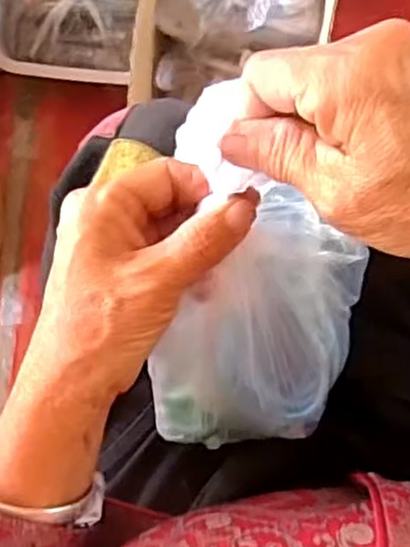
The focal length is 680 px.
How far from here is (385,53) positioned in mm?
223

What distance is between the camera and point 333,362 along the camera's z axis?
12.97 inches

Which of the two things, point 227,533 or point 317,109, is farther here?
point 227,533

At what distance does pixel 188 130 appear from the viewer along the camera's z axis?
0.273 meters

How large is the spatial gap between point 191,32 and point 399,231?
1.594ft

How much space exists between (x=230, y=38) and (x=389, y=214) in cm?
47.6

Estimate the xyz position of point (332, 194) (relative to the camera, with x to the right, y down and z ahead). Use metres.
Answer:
(0.043, -0.026, 0.237)

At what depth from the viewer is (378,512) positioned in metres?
0.250

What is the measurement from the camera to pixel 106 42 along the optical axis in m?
0.759

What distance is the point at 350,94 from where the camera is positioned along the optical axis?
22.3 centimetres

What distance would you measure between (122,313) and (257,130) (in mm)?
86

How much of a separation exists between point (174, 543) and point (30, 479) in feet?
0.219

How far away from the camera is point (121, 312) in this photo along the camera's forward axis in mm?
265

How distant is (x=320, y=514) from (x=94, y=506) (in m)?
0.107

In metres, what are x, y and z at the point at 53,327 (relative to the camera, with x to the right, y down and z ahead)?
(-0.062, 0.022, 0.272)

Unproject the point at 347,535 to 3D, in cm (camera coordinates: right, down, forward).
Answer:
(5.3, 9.8, 25.0)

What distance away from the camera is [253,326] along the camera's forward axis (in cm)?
30.4

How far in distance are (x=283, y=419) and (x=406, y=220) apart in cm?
13.4

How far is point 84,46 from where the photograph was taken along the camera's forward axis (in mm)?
767
